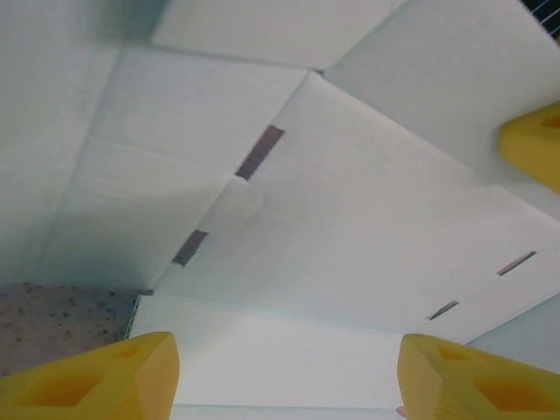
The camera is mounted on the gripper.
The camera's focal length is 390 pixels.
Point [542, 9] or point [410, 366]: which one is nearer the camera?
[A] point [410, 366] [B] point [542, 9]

A

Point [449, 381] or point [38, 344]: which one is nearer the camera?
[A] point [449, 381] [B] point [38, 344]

A

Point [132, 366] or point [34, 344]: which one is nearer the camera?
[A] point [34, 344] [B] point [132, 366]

B

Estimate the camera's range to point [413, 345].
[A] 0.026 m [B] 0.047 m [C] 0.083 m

C

